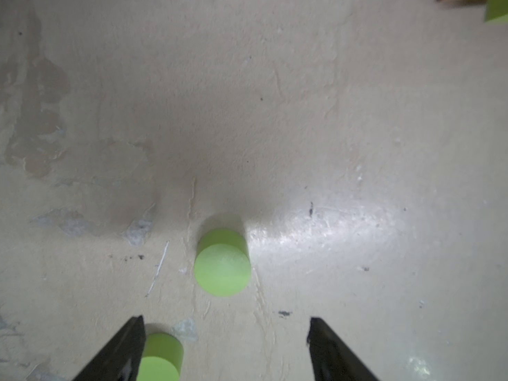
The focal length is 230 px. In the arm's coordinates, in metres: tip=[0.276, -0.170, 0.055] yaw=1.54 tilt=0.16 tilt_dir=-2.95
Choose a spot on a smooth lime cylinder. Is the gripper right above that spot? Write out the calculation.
Smooth lime cylinder: pixel (222, 267)
Going straight down, the gripper lands at: (226, 265)
Offset right in the picture ≈ -0.002 m
Offset up in the picture ≈ -0.002 m
Picture right, in the arm's axes = (cos(yaw), sin(yaw)) = (cos(1.54), sin(1.54)) = (0.031, 1.000)
Picture up, in the arm's axes = (-sin(yaw), cos(yaw)) = (-1.000, 0.031)
Move = offset right × picture right + offset up × picture up = -0.002 × (0.031, 1.000) + (-0.002) × (-1.000, 0.031) = (0.002, -0.002) m
Target = tip + move = (0.276, -0.170) + (0.002, -0.002) = (0.278, -0.172) m
Length of the move = √(0.002² + (-0.002)²) = 0.003 m
Lined up (within 0.02 m)? 0.003 < 0.02, so yes
